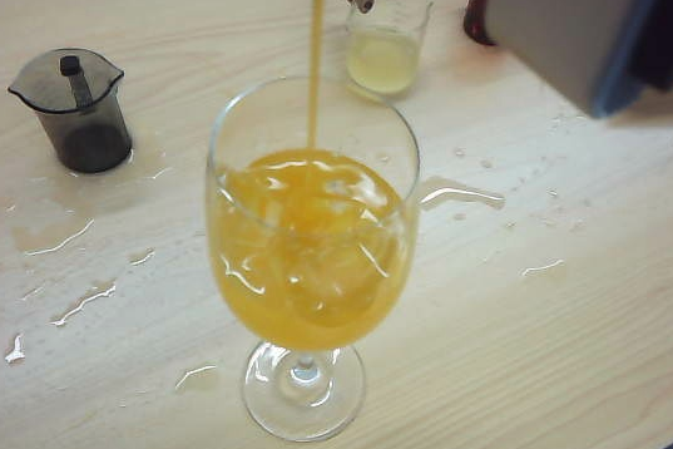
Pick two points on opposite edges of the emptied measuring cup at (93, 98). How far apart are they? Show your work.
True size ~ 6.0 cm
Edge pixels: (47, 132), (122, 77)
Size in pixels = sqrt((122 - 47)**2 + (132 - 77)**2) = 93 px
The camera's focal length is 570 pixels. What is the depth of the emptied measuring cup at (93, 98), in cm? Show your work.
Distance = focal length * true size / size in pixels = 570 * 6.0 / 93 = 36.8 cm
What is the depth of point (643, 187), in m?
0.445
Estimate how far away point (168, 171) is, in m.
0.411
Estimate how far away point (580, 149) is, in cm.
45.9
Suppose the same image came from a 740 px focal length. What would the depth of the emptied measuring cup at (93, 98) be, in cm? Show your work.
Distance = focal length * true size / size in pixels = 740 * 6.0 / 93 = 47.7 cm
